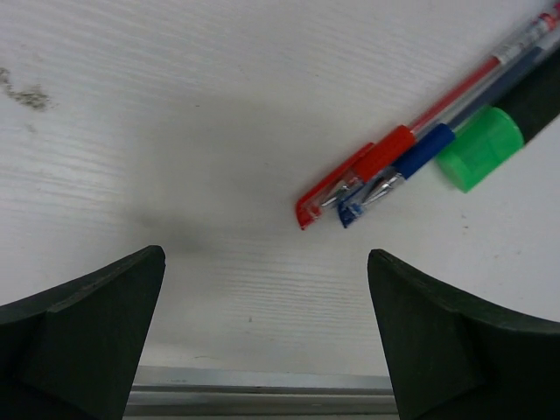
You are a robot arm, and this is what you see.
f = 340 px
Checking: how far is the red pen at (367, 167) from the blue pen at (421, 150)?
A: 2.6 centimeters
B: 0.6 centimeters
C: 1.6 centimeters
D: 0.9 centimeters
A
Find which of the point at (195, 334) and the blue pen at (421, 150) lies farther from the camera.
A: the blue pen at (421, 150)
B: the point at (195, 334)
B
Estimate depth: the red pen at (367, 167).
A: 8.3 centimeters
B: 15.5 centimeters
B
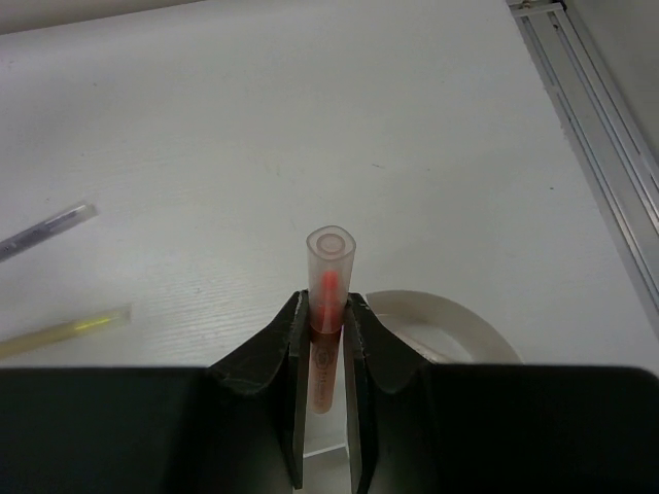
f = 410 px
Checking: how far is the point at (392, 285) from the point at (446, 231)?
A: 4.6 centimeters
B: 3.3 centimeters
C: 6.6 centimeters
C
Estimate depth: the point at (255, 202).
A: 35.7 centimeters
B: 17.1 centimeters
A
